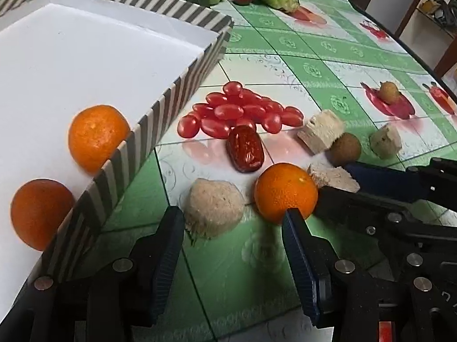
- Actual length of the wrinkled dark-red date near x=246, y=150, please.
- 2.9 centimetres
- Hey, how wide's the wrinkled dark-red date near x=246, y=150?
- 2.0 centimetres
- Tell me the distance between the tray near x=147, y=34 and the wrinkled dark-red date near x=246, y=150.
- 15.1 centimetres
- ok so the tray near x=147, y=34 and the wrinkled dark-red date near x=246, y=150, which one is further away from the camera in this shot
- the tray
